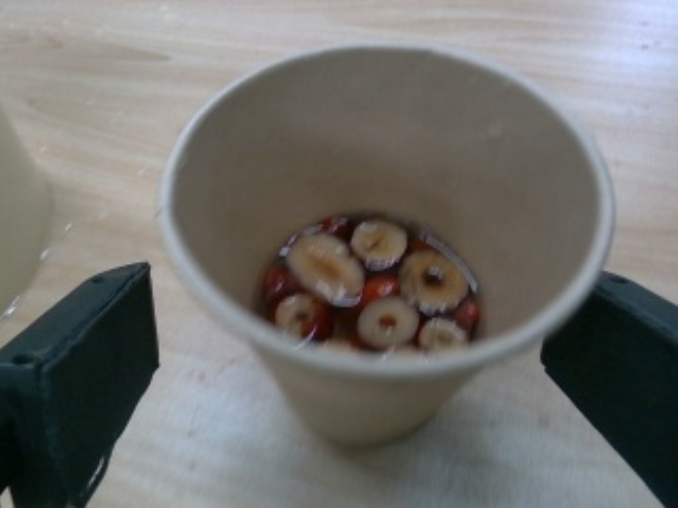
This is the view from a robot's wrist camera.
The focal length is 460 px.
Comparing point <100, 49> and point <619, 439>, the smaller distance from the camera belongs to point <619, 439>.
The estimated depth of point <352, 214> from the camera is 13.5 cm.
Measured from the camera, the farther of point <594, 87> and point <54, 47> is point <54, 47>.
Comparing point <494, 202> with point <670, 79>, the object at greater depth is point <670, 79>.
Between point <54, 47> and point <670, 79>, the distance is 32.3 cm.
The Euclidean distance from point <352, 214> to point <594, 87> measures 15.6 cm.
